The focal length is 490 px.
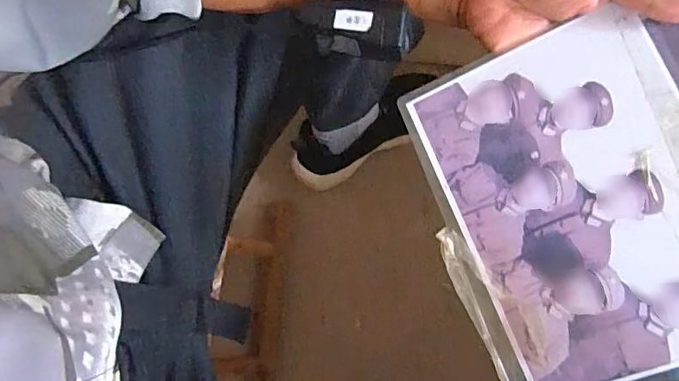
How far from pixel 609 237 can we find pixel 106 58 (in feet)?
1.231

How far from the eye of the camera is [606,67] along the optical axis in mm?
277

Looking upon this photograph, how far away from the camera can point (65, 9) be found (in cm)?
30.9

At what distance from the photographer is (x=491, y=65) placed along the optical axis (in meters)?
0.304

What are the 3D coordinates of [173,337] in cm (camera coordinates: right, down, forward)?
(-12.9, 11.5, 40.7)

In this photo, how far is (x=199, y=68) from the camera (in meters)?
0.402

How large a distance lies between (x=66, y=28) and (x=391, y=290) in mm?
625

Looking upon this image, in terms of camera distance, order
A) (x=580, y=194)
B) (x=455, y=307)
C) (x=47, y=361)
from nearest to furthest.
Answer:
(x=47, y=361)
(x=580, y=194)
(x=455, y=307)

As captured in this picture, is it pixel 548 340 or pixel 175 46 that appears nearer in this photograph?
pixel 548 340

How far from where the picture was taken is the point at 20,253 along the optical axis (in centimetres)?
29.2

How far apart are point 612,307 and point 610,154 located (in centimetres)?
9.2

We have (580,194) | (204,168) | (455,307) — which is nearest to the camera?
(580,194)

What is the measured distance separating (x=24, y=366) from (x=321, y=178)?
592 millimetres

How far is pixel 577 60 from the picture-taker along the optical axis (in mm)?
284

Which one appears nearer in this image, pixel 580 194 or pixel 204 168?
pixel 580 194

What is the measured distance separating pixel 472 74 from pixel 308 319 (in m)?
0.613

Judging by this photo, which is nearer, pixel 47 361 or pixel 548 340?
pixel 47 361

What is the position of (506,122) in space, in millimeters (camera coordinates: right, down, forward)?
(106, -43, 301)

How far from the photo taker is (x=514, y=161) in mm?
300

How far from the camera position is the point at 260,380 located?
0.797m

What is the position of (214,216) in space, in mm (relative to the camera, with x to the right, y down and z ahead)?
(-105, 22, 435)

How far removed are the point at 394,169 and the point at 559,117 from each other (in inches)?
22.20

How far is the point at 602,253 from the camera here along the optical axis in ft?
0.921
